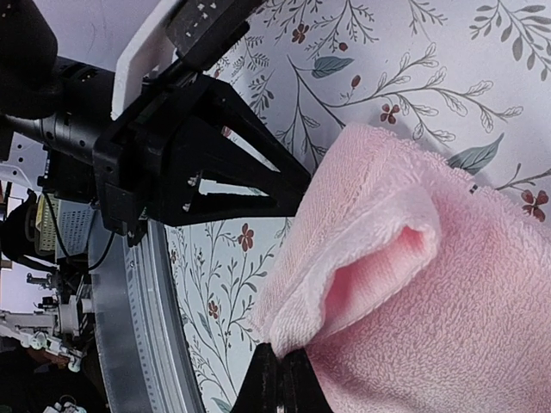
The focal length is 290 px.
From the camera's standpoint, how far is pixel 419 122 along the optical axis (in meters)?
0.132

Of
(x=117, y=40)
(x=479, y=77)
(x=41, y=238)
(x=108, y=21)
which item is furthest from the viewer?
(x=41, y=238)

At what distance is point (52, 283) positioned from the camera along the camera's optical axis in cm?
218.9

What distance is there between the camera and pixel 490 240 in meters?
0.096

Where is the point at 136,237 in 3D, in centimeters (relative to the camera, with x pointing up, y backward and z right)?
(-4.6, -38.4, -20.0)

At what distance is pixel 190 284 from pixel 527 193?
10.74 inches

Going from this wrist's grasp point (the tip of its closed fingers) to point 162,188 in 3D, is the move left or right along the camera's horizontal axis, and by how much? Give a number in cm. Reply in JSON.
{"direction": "left", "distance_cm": 5.9}

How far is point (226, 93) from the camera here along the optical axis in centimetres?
15.3

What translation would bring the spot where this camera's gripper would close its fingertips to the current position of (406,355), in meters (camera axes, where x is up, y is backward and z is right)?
(-0.014, -0.015, 0.055)

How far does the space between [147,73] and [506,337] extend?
19.5 cm

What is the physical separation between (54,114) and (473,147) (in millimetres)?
213

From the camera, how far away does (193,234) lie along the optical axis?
0.902 ft

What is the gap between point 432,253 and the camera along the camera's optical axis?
107 millimetres

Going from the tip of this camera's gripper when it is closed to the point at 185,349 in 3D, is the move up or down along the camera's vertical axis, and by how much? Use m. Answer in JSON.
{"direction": "down", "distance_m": 0.102}

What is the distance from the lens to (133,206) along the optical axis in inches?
4.87

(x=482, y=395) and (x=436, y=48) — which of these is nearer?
(x=482, y=395)

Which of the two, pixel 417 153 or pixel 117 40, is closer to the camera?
pixel 417 153

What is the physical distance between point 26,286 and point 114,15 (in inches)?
116.01

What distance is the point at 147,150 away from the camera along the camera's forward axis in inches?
4.51

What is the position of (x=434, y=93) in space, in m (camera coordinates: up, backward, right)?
(0.056, -0.126, 0.079)

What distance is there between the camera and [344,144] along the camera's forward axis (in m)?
0.143

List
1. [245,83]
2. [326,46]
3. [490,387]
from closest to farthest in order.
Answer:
[490,387], [326,46], [245,83]

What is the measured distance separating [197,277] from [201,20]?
0.225m

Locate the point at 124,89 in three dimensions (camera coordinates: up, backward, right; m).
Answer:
(0.050, -0.108, -0.066)

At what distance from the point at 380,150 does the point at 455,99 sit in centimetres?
4.7

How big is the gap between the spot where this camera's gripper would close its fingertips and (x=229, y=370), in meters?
0.157

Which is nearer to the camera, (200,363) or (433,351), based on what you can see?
(433,351)
